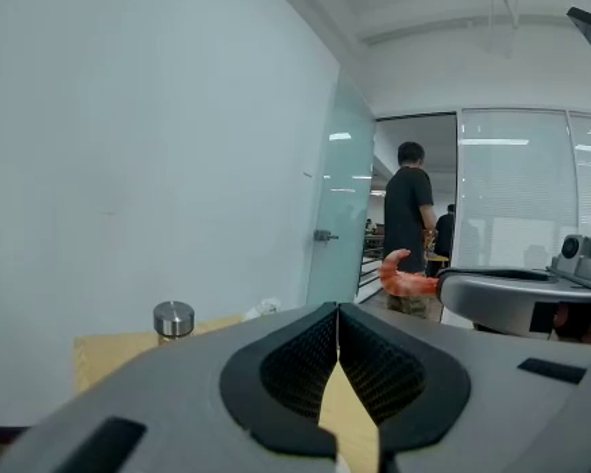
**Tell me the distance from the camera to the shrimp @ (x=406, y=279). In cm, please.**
~14.7 cm.

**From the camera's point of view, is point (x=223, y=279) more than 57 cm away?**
Yes.

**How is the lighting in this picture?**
Fairly even indoor light

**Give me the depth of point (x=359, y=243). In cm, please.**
~188.9 cm.

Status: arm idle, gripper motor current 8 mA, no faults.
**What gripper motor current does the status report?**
The gripper motor current is reported as 8 mA.

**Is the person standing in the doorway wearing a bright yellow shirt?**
No, the person in the doorway is wearing a dark shirt.

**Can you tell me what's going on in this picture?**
A gripper's dark jaws are in the foreground of a white-walled room, with a shrimp-like object at another gripper on the right and a person standing in an open doorway behind.

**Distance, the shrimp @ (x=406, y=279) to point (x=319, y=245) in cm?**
~128.0 cm.

